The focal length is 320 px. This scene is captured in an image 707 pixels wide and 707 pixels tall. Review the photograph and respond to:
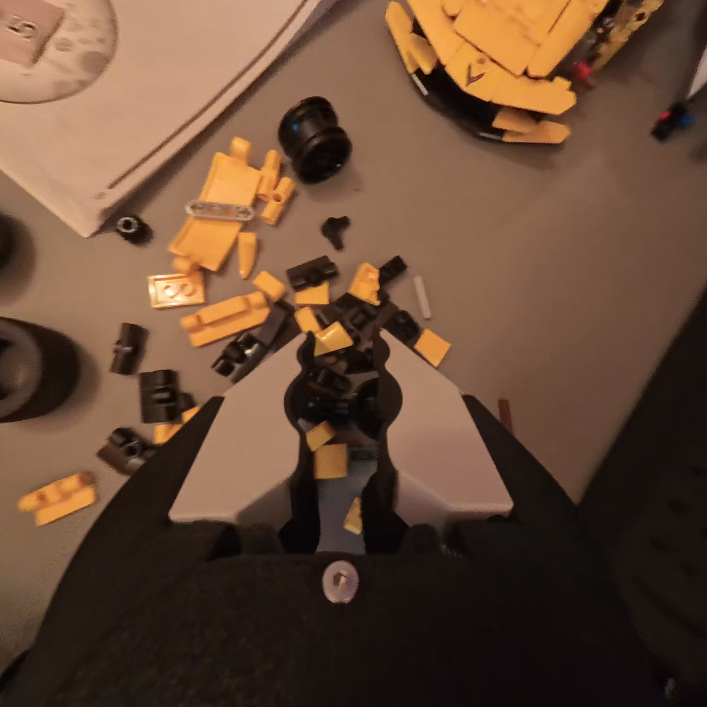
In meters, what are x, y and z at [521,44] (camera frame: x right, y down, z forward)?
(0.079, -0.146, 0.155)

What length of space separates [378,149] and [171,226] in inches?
4.66

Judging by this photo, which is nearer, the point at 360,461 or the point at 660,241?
the point at 360,461

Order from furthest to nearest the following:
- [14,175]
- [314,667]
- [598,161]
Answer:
1. [598,161]
2. [14,175]
3. [314,667]

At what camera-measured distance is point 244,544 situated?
2.39 inches

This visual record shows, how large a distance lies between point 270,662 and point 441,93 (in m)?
0.24

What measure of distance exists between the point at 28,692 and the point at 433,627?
5.5 centimetres

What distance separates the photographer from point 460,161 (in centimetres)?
18.6

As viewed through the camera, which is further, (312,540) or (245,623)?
(312,540)

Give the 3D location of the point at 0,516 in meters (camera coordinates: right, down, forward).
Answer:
(-0.156, 0.072, 0.134)

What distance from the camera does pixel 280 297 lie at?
161 millimetres

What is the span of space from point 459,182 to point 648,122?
5.36 inches

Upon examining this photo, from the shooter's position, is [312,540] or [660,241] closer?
[312,540]

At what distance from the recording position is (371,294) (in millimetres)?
159

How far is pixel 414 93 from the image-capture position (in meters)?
0.19

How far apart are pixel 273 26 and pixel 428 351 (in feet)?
0.62

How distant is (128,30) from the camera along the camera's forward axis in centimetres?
16.2

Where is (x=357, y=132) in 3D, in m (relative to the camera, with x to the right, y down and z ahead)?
(0.002, -0.123, 0.179)

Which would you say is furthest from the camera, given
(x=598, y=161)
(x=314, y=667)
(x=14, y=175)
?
(x=598, y=161)

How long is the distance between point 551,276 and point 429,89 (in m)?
0.13

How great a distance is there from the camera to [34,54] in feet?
0.50

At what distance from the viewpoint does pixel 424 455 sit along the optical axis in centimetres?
7.5

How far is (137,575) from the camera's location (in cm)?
5.2
